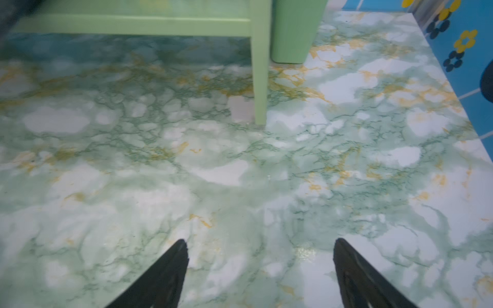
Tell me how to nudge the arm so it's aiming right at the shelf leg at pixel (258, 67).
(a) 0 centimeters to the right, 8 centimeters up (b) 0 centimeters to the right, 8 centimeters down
a
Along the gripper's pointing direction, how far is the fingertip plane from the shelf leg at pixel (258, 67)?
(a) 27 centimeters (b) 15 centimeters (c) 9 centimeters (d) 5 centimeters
c
